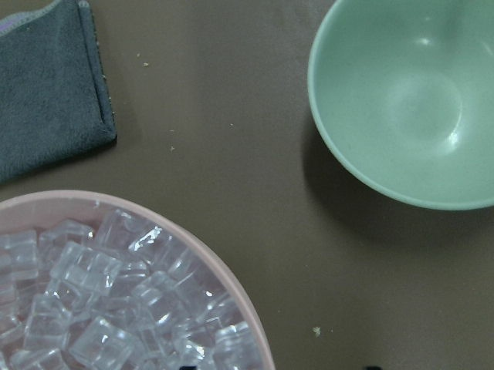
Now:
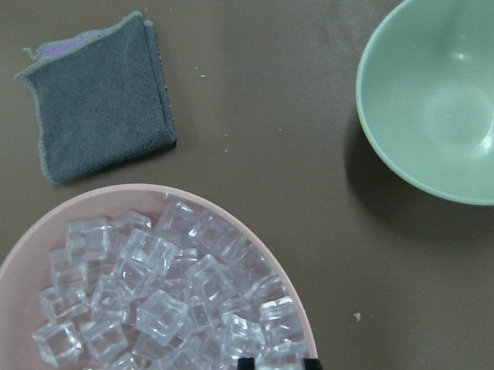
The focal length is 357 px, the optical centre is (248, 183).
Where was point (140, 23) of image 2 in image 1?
[73, 4]
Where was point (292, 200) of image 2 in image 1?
[245, 203]
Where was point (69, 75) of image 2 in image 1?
out of view
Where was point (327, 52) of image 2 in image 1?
[283, 37]
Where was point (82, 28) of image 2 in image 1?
[10, 11]
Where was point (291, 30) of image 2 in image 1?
[243, 12]
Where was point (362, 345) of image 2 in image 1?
[322, 363]
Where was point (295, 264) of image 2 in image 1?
[249, 275]
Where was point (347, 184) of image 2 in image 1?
[305, 185]
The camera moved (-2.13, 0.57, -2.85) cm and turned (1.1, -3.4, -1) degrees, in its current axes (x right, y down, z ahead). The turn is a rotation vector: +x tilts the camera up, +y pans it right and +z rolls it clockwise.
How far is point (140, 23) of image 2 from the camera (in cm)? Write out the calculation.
Match in image 1: (73, 4)
Lens distortion: small
Corrected for the turn = (73, 4) rotated by (-1.1, 3.4, 1) degrees = (103, 14)
Parallax in x = 103 - 140 = -37 px
Pixels from centre = 103 - 248 = -145 px
Depth = (focal length * move right - pixels from centre * move ahead) / parallax = (357 * (-2.13) - (-145) * (-2.85)) / (-37) = (-760.41 - 413.25) / (-37) = -1173.66 / (-37) = 31.7 cm
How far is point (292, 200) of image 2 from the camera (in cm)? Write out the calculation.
Match in image 1: (245, 203)
Lens distortion: small
Corrected for the turn = (245, 203) rotated by (-1.1, 3.4, 1) degrees = (266, 210)
Parallax in x = 266 - 292 = -26 px
Pixels from centre = 266 - 248 = 18 px
Depth = (focal length * move right - pixels from centre * move ahead) / parallax = (357 * (-2.13) - 18 * (-2.85)) / (-26) = (-760.41 - (-51.3)) / (-26) = -709.11 / (-26) = 27.3 cm
